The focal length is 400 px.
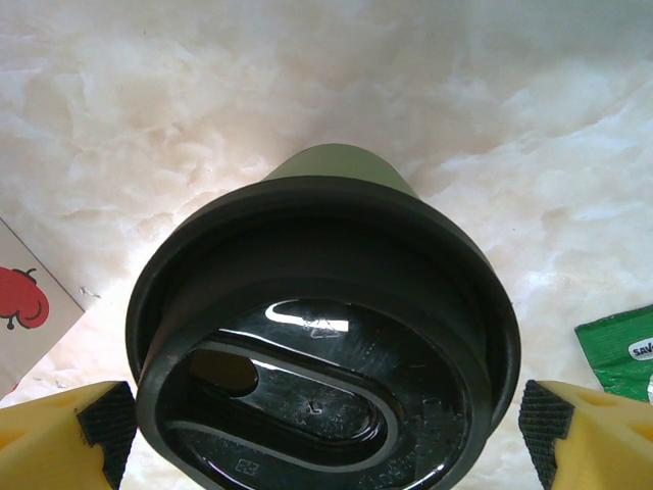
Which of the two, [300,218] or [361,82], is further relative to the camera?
[361,82]

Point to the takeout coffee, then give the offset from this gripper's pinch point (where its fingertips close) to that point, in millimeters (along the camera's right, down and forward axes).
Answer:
[322,338], offset (-1, -18, -16)

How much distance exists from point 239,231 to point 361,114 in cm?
10.7

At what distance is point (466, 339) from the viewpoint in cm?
7.5

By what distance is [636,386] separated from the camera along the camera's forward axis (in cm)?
20.3

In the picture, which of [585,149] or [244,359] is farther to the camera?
[585,149]

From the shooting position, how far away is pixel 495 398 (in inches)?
3.63

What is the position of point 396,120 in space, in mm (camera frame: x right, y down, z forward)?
(30, -54, 170)

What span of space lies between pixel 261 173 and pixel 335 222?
0.113 meters

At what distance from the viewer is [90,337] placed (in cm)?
23.4

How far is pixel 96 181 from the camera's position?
0.190 m

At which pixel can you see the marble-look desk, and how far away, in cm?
[306,93], 16.7 cm

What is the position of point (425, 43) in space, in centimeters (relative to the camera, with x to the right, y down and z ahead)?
(3.9, -8.1, 15.6)

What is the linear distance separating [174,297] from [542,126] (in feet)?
0.526

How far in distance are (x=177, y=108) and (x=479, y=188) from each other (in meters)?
0.138

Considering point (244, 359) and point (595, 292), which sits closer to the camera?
point (244, 359)

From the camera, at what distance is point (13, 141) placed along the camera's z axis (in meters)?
0.184

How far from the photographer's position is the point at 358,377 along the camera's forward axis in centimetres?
8.0

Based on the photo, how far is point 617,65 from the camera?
0.156 m
